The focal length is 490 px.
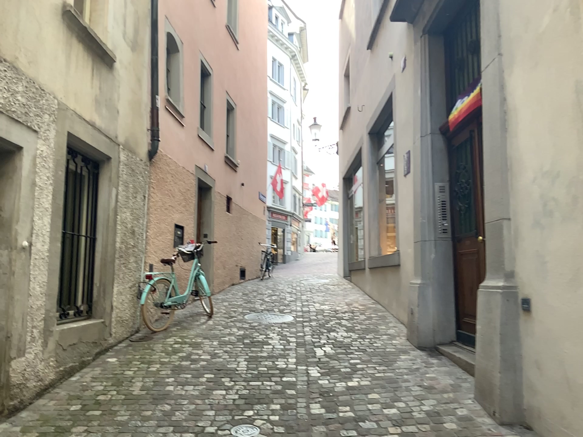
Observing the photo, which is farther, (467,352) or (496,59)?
(467,352)

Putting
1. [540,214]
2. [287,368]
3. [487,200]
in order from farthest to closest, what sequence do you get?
[287,368], [487,200], [540,214]

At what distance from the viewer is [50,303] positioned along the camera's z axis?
3.88 metres

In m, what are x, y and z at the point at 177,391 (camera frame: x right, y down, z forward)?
(-0.86, 1.37, 3.84)

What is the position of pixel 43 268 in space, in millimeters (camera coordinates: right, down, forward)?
(-1894, 388, 3775)

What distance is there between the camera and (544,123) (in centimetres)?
286

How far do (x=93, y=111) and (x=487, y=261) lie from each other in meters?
3.77

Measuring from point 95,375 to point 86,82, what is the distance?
8.75 feet

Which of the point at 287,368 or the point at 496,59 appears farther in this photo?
the point at 287,368

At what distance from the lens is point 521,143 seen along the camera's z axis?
10.5ft

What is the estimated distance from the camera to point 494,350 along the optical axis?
3184mm

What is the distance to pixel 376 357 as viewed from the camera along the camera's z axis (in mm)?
4684

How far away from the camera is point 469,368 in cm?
422

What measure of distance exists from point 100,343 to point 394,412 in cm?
306

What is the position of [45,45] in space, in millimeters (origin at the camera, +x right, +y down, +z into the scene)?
(-1874, -1346, 3770)

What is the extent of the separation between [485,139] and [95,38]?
3.67m

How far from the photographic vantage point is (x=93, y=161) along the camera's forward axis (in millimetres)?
4824

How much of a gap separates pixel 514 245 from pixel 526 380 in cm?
87

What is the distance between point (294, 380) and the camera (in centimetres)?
410

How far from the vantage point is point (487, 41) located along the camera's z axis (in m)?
3.70

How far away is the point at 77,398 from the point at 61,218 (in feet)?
4.88

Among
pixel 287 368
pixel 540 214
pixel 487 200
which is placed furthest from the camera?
pixel 287 368
